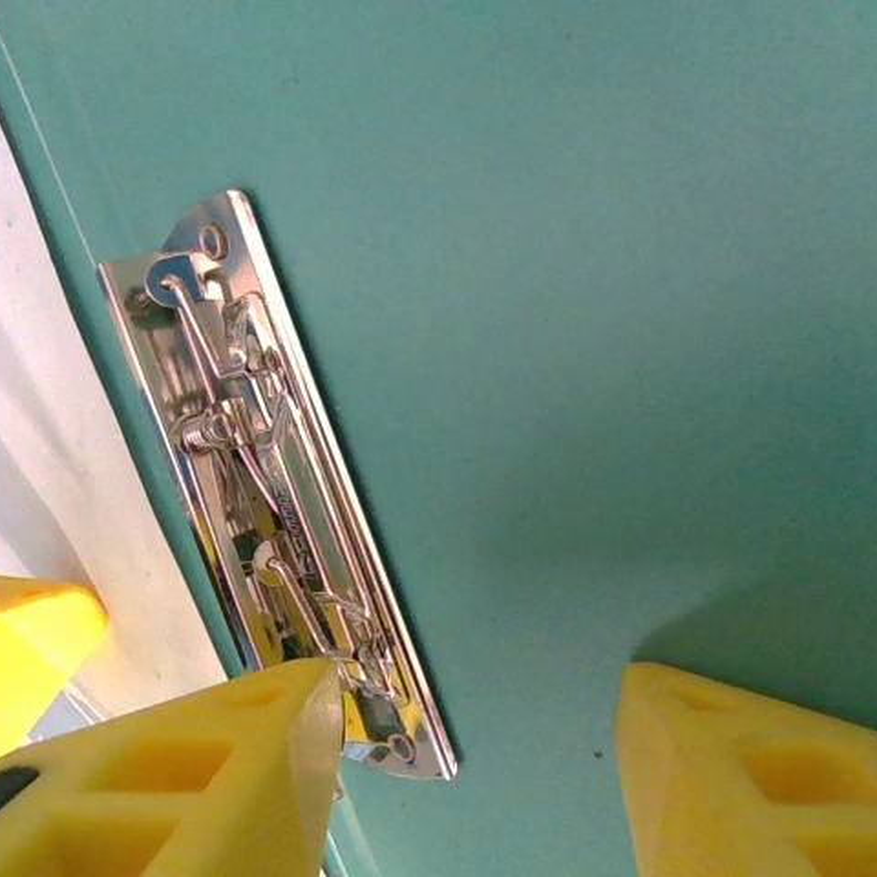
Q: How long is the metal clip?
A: ~9.7 cm
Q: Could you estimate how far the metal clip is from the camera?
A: ~11.3 cm
